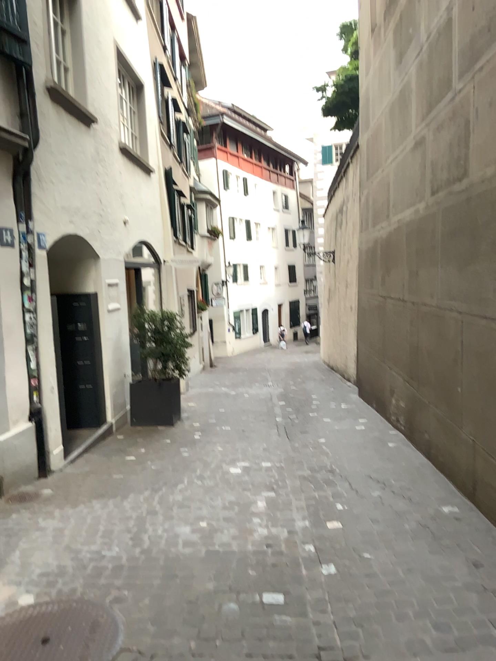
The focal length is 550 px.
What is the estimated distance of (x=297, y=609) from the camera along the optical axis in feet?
9.04

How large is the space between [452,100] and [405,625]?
11.8 feet

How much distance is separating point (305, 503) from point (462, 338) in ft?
5.68

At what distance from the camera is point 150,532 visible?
12.3ft

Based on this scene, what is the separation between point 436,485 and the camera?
442cm

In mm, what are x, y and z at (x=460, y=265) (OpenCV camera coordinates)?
(1587, -471, 4148)

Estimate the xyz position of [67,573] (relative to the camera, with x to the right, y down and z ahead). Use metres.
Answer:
(-1.05, 1.41, 3.17)

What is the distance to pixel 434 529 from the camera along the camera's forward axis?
3.61 m

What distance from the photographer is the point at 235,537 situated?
3.63 meters

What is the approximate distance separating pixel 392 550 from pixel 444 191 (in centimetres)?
275

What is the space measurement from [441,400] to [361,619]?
241cm

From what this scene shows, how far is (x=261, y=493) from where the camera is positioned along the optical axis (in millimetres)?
4473

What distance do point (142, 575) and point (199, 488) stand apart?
1505 millimetres

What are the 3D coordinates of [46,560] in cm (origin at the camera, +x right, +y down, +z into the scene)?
(-123, 141, 334)

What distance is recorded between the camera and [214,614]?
2.73 m

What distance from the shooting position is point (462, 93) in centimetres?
398

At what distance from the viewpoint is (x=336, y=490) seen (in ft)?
14.7
